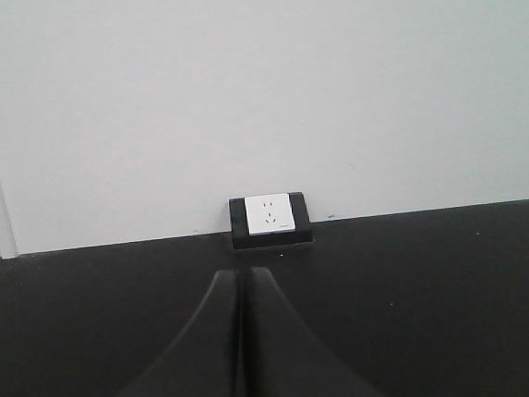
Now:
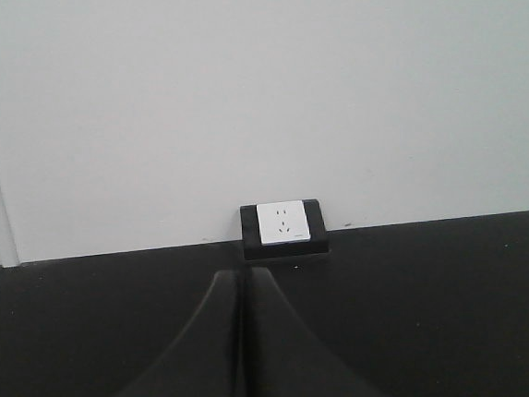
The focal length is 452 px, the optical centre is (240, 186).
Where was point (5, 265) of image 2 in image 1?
[4, 257]
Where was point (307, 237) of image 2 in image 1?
[292, 228]
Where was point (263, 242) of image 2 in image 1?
[251, 232]
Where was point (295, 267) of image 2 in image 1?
[281, 255]
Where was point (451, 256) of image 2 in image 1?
[426, 244]
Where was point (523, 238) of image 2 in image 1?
[494, 227]
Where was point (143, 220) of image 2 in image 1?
[136, 213]
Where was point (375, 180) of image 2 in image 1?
[356, 174]
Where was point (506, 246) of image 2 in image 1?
[477, 234]
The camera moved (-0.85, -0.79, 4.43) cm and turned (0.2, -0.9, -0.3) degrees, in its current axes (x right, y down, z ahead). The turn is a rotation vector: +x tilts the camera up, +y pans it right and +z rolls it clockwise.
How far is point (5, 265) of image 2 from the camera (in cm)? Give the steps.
Same point in image 1: (4, 257)
Lens distortion: small
With the camera's turn undone = (4, 257) rotated by (-0.2, 0.9, 0.3) degrees = (12, 257)
Shift in y = 257 - 265 = -8 px, too small to triangulate
Depth by eye ~ 84.5 cm
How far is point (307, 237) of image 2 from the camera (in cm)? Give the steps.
Same point in image 1: (292, 228)
Lens distortion: small
With the camera's turn undone = (292, 228) rotated by (-0.2, 0.9, 0.3) degrees = (299, 230)
Shift in x = 299 - 307 = -8 px, too small to triangulate
Depth by eye ~ 77.4 cm
